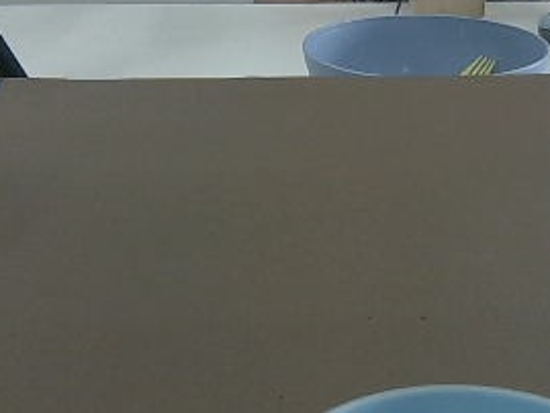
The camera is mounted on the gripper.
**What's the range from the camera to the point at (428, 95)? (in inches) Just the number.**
24.2

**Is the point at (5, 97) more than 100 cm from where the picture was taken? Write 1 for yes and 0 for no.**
0

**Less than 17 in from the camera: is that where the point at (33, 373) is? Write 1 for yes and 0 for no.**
1

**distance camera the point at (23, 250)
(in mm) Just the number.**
435

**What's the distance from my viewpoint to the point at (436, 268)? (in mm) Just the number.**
402

